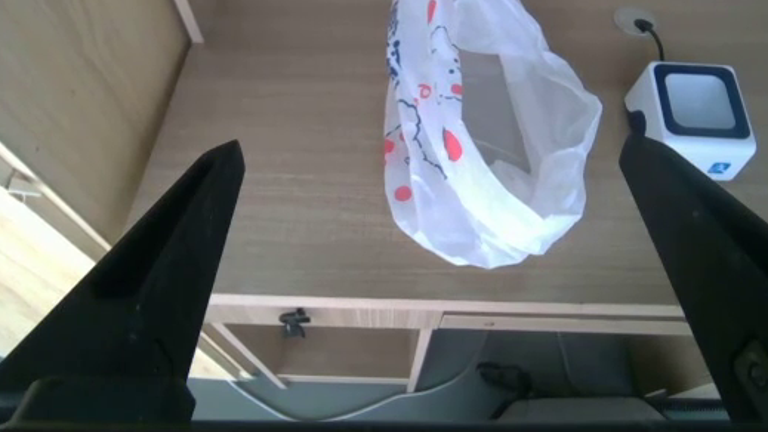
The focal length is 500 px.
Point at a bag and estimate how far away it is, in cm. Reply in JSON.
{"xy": [492, 108], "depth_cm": 56.6}
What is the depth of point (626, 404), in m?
1.054
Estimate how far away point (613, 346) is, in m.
1.130
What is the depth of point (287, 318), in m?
0.495
